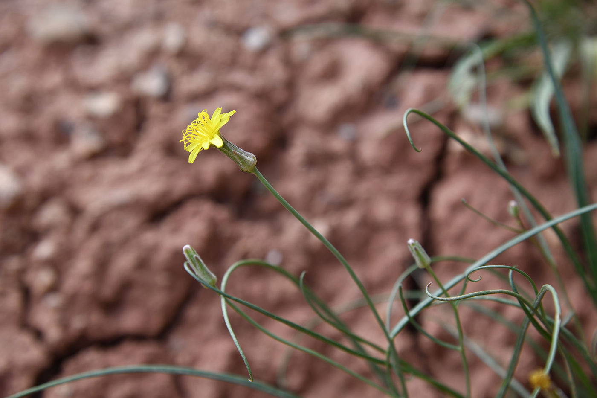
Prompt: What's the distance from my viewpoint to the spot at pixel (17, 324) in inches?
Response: 8.8 inches.

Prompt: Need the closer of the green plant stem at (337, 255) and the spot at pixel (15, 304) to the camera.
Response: The green plant stem at (337, 255).

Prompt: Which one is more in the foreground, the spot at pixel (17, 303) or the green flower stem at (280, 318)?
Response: The green flower stem at (280, 318).

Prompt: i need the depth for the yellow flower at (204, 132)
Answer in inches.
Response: 6.0 inches.

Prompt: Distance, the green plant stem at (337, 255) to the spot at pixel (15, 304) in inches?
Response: 7.0 inches.

